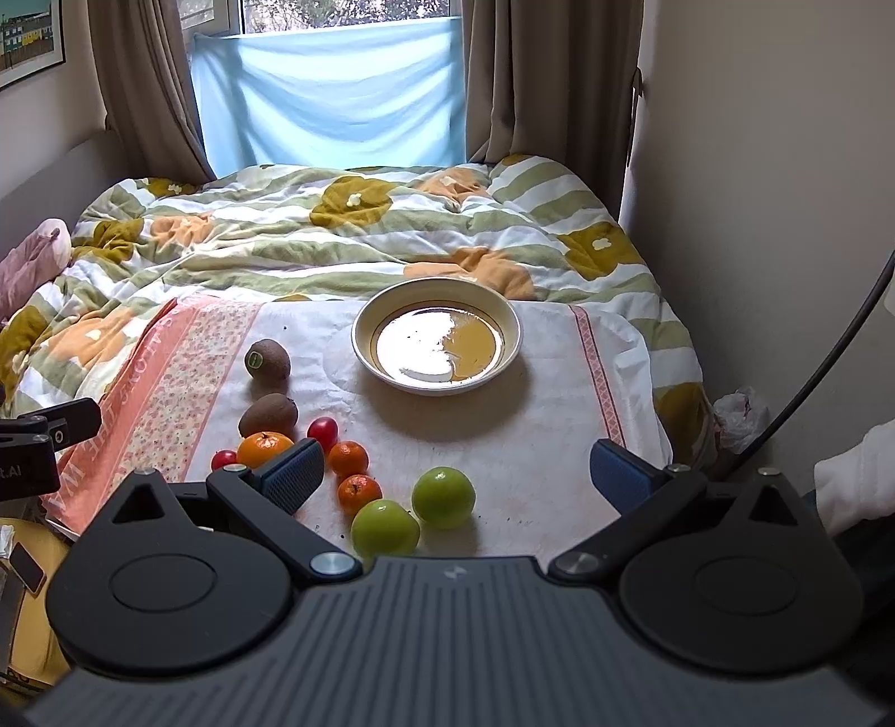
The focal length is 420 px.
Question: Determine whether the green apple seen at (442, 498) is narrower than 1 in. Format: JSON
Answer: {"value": false}

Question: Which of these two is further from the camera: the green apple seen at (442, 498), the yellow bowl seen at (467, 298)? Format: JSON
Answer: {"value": "yellow bowl"}

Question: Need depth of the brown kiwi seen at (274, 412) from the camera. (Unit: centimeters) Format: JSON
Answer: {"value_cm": 39.3}

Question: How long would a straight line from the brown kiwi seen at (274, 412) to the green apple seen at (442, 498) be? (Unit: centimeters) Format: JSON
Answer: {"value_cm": 19.5}

